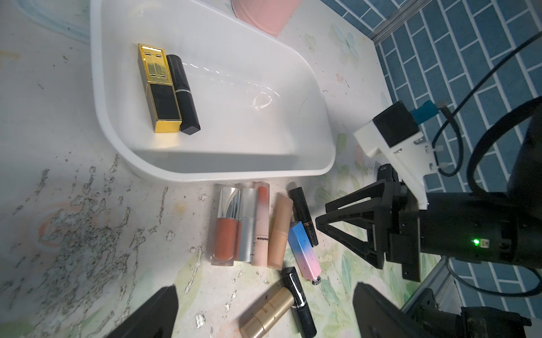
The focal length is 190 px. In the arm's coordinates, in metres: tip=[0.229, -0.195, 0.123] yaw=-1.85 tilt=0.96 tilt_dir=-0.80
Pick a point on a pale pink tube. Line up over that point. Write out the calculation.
Pale pink tube: pixel (261, 223)
Where the gripper would land: (195, 268)
Gap right in the image ≈ 0.065 m
Gap up in the image ≈ 0.043 m
Image right, in the arm's axes = (cos(yaw), sin(yaw)) = (cos(-1.85), sin(-1.85)) = (-0.276, -0.961)
Image up, in the arm's axes = (-sin(yaw), cos(yaw)) = (0.961, -0.276)
Move = gap right × image right + gap up × image up = 0.065 × (-0.276, -0.961) + 0.043 × (0.961, -0.276) = (0.023, -0.074) m
Goal = tip + move = (0.229, -0.195) + (0.023, -0.074) = (0.252, -0.269) m
Distance to move = √(0.023² + (-0.074)²) = 0.077 m
Lined up already (within 0.02 m)? 0.077 ≥ 0.02, so no
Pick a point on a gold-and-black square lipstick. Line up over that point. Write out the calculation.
Gold-and-black square lipstick: pixel (160, 88)
Where the gripper would land: (195, 268)
Gap right in the image ≈ -0.058 m
Gap up in the image ≈ 0.152 m
Image right, in the arm's axes = (cos(yaw), sin(yaw)) = (cos(-1.85), sin(-1.85)) = (-0.276, -0.961)
Image up, in the arm's axes = (-sin(yaw), cos(yaw)) = (0.961, -0.276)
Move = gap right × image right + gap up × image up = -0.058 × (-0.276, -0.961) + 0.152 × (0.961, -0.276) = (0.162, 0.014) m
Goal = tip + move = (0.229, -0.195) + (0.162, 0.014) = (0.391, -0.181) m
Distance to move = √(0.162² + 0.014²) = 0.163 m
Lined up already (within 0.02 m)? 0.163 ≥ 0.02, so no
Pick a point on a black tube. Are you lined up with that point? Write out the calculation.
Black tube: pixel (298, 299)
Where the gripper would land: (195, 268)
Gap right in the image ≈ 0.119 m
Gap up in the image ≈ -0.037 m
Image right, in the arm's axes = (cos(yaw), sin(yaw)) = (cos(-1.85), sin(-1.85)) = (-0.276, -0.961)
Image up, in the arm's axes = (-sin(yaw), cos(yaw)) = (0.961, -0.276)
Move = gap right × image right + gap up × image up = 0.119 × (-0.276, -0.961) + (-0.037) × (0.961, -0.276) = (-0.068, -0.104) m
Goal = tip + move = (0.229, -0.195) + (-0.068, -0.104) = (0.161, -0.299) m
Distance to move = √((-0.068)² + (-0.104)²) = 0.124 m
Lined up (within 0.02 m)? 0.124 ≥ 0.02, so no
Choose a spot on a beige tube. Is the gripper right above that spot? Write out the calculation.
Beige tube: pixel (280, 234)
Where the gripper would land: (195, 268)
Gap right in the image ≈ 0.093 m
Gap up in the image ≈ 0.032 m
Image right, in the arm's axes = (cos(yaw), sin(yaw)) = (cos(-1.85), sin(-1.85)) = (-0.276, -0.961)
Image up, in the arm's axes = (-sin(yaw), cos(yaw)) = (0.961, -0.276)
Move = gap right × image right + gap up × image up = 0.093 × (-0.276, -0.961) + 0.032 × (0.961, -0.276) = (0.005, -0.098) m
Goal = tip + move = (0.229, -0.195) + (0.005, -0.098) = (0.234, -0.293) m
Distance to move = √(0.005² + (-0.098)²) = 0.098 m
Lined up (within 0.02 m)? 0.098 ≥ 0.02, so no
